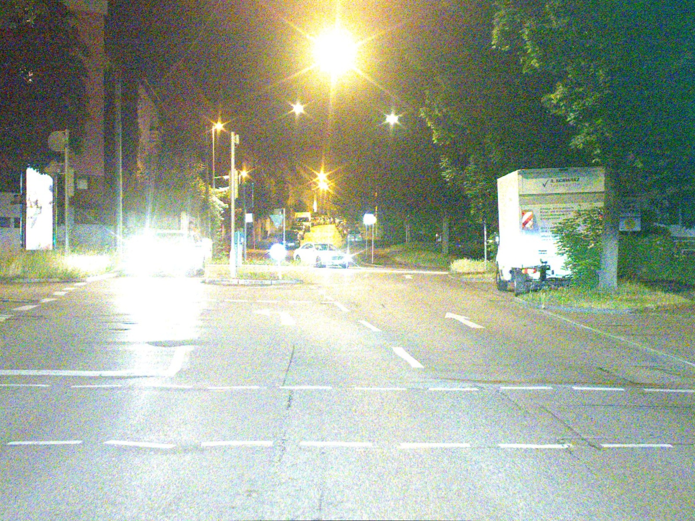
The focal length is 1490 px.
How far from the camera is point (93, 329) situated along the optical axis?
2235cm

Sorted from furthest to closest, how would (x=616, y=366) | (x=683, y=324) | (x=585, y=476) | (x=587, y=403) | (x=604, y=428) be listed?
(x=683, y=324) > (x=616, y=366) > (x=587, y=403) > (x=604, y=428) > (x=585, y=476)

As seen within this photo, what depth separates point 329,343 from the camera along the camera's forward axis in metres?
20.3

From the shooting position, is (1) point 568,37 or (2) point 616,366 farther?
(1) point 568,37

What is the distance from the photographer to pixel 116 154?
76.3 meters

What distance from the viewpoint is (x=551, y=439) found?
11.1m

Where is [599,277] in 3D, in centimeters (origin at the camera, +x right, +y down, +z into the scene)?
(546, 37, 3225)

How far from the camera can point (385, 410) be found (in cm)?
1283

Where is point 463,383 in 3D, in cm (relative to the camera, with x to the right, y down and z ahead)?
(116, 123, 1498)

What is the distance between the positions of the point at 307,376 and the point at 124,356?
3102 mm

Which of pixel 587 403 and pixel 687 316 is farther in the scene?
pixel 687 316

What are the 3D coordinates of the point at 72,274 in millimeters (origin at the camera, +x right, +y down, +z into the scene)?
(-7548, 376, 40899)

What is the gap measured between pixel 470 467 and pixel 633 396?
4.90 metres

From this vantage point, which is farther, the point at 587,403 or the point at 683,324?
the point at 683,324

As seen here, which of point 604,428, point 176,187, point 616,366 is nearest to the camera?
point 604,428

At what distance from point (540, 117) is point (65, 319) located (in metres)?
24.1

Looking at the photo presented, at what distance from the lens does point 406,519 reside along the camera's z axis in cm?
788

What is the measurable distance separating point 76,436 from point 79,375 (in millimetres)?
4733

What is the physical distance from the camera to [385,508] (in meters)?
8.32

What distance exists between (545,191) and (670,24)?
6.88m

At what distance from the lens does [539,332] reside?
23.1 m

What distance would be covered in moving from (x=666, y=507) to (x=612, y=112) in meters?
22.3

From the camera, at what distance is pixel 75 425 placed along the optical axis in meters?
11.6
